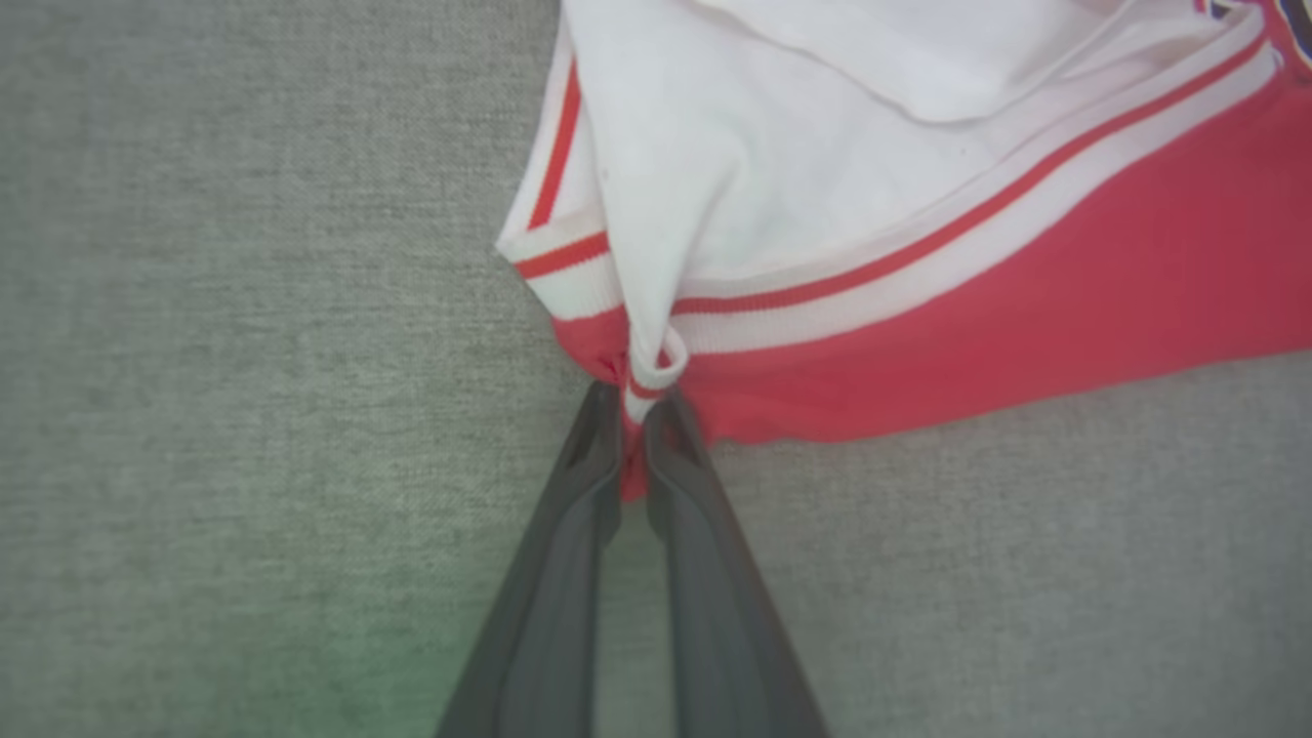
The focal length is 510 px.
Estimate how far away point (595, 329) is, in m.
0.095
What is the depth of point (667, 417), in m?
0.091
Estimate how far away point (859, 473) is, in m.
0.103
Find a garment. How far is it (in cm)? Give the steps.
Position in the image: (841, 252)
Opposite edges: (905, 74), (905, 428)
Size in the image = 428 - 74 = 354 px
Real size ~ 7.5 cm
Depth = focal length * real size / size in the image = 510 * 7.5 / 354 = 10.8 cm
